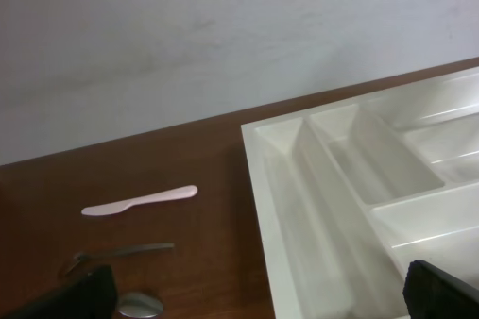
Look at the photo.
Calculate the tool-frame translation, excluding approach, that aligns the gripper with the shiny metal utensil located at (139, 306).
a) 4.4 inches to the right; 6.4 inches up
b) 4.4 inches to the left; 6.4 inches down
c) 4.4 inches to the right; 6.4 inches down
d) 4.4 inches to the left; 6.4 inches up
b) 4.4 inches to the left; 6.4 inches down
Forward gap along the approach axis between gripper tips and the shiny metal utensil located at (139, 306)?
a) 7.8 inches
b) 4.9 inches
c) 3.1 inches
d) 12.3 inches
b) 4.9 inches
